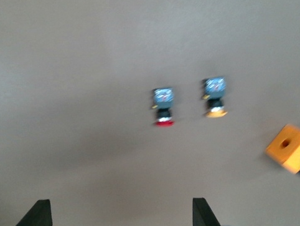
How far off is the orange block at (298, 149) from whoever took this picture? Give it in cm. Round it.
I'd say 46 cm.
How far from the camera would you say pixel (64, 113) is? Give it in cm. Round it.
It's about 51 cm away.
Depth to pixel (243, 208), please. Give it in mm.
576 mm from the camera.
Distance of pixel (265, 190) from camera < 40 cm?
nope
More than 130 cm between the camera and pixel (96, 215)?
nope
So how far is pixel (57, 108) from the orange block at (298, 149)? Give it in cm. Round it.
49 cm or so.
